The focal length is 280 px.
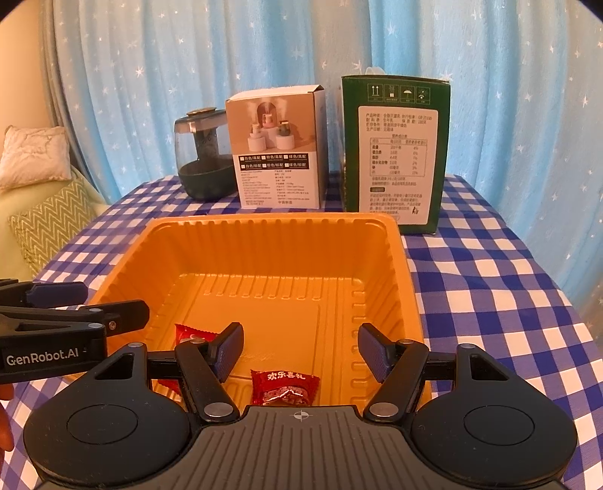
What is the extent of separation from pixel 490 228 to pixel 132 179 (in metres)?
1.266

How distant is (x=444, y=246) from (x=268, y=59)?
0.611 metres

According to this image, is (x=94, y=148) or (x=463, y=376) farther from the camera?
(x=94, y=148)

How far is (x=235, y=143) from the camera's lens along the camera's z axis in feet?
1.319

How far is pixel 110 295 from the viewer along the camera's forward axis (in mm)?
223

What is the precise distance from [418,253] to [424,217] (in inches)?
2.14

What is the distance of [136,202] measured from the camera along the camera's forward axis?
1.791 ft

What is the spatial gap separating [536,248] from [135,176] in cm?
146.0

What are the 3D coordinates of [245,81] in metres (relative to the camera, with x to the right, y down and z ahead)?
(-0.142, -0.461, 0.610)

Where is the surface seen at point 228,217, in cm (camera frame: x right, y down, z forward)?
(-7.7, -4.6, 29.1)

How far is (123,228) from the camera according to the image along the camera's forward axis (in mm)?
450

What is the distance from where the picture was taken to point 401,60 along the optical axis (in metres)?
0.504

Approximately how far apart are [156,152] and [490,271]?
40.41 inches

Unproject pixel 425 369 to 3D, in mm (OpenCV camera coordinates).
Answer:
(40, 35, 79)

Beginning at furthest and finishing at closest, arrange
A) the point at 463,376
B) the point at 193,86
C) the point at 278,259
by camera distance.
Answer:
the point at 193,86
the point at 278,259
the point at 463,376

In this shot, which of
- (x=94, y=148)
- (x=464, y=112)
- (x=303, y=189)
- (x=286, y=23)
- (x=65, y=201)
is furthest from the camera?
(x=94, y=148)

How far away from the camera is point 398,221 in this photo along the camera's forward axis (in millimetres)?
351

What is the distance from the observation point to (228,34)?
538 mm

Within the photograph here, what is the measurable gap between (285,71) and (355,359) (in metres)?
0.706

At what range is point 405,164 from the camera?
305 millimetres

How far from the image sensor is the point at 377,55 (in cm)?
50.7

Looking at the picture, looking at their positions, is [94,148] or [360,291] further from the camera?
[94,148]

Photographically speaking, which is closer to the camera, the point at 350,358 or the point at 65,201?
the point at 350,358
